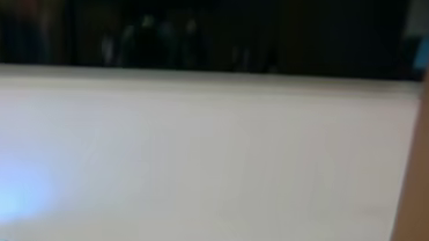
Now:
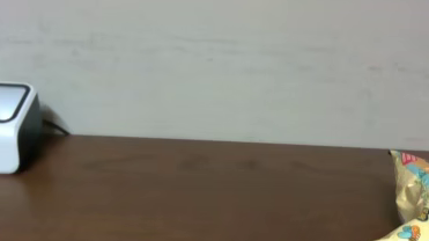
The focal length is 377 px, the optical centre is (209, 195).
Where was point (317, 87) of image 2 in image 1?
[240, 223]
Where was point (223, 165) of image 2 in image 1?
out of view
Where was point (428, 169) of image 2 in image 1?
out of view
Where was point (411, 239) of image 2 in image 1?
out of view
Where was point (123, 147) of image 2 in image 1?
out of view
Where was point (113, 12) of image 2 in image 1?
[79, 182]
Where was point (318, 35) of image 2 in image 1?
[236, 188]
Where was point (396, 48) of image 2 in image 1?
[294, 193]
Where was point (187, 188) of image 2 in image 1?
out of view
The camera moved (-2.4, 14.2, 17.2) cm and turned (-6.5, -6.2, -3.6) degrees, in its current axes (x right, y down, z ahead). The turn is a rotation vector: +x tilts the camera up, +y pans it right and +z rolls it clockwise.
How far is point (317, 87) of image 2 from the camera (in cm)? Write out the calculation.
Match in image 1: (240, 223)
Lens distortion: small
With the camera's turn undone = (240, 223) rotated by (6.5, 6.2, 3.6) degrees = (281, 183)
Shift in y = 183 − 87 = 96 px
Pixels from centre = 183 − 195 = -12 px
Depth = (focal length × move down − pixels from centre × move ahead) / shift = (377 × 14.2 − (-12) × 17.2) / 96 = (5353.4 − (-206.4)) / 96 = 5559.8 / 96 = 57.9 cm
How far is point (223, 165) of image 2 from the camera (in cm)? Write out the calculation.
Match in image 1: out of view, so can't triangulate
Depth ≈ 54.3 cm
